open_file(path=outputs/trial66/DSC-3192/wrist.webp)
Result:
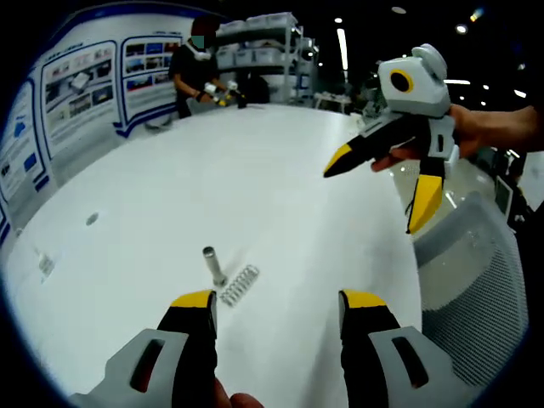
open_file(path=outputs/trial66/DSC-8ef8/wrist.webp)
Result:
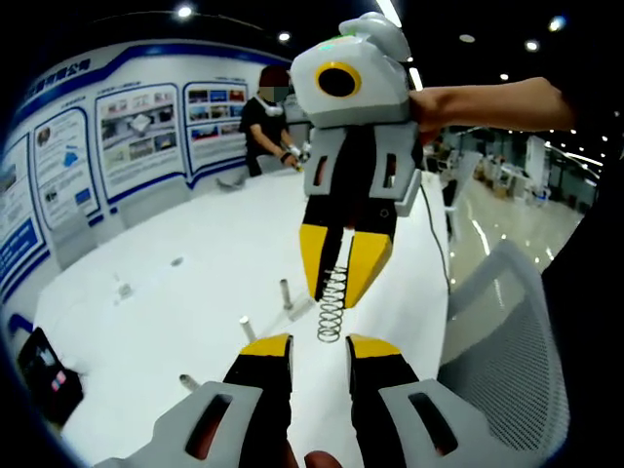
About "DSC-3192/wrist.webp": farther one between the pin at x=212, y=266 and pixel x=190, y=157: pixel x=190, y=157
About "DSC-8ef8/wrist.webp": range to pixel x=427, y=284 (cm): 35.7
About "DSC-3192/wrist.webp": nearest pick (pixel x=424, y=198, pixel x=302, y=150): pixel x=424, y=198
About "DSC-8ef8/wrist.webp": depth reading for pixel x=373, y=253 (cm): 11.1
